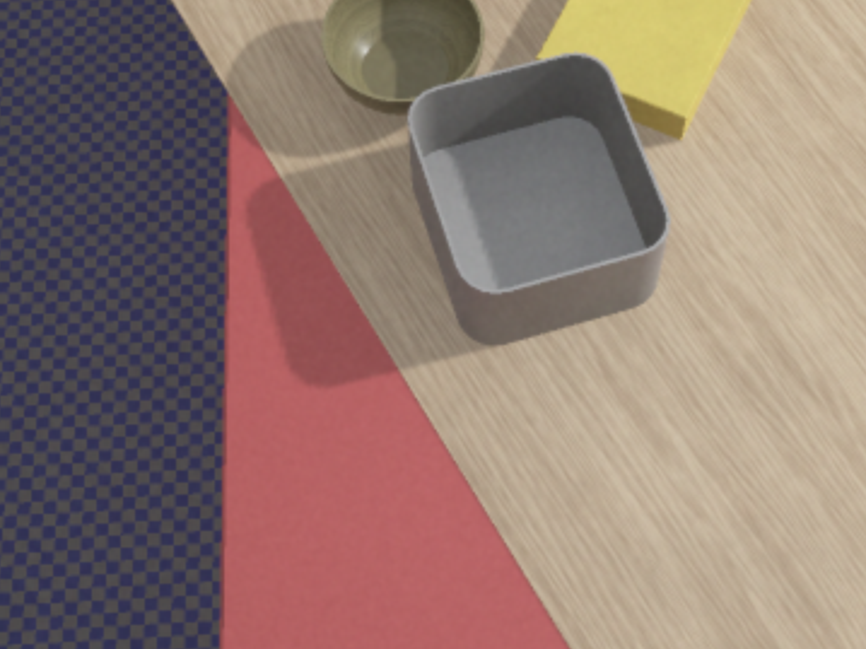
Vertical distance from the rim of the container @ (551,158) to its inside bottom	5.8cm
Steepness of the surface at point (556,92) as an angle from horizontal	90°
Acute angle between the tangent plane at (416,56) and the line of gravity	90°
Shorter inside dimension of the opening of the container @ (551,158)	10.1cm
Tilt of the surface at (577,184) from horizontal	0°
